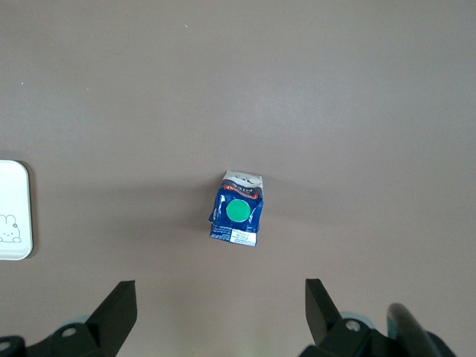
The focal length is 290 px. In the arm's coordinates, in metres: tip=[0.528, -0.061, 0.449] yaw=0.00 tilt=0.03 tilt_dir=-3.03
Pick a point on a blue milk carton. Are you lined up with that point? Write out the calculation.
Blue milk carton: at (233, 219)
Spot straight below the gripper: (236, 199)
Gap right in the picture ≈ -0.004 m
Gap up in the picture ≈ -0.026 m
Picture right, in the arm's axes = (cos(yaw), sin(yaw)) = (cos(0.00), sin(0.00)) = (1.000, 0.000)
Picture up, in the arm's axes = (-sin(yaw), cos(yaw)) = (0.000, 1.000)
Move = gap right × picture right + gap up × picture up = -0.004 × (1.000, 0.000) + (-0.026) × (0.000, 1.000) = (-0.004, -0.026) m
New position = tip + move = (0.528, -0.061) + (-0.004, -0.026) = (0.524, -0.087) m
Length of the move = √((-0.004)² + (-0.026)²) = 0.026 m
Lined up (within 0.02 m)? 0.026 ≥ 0.02, so no
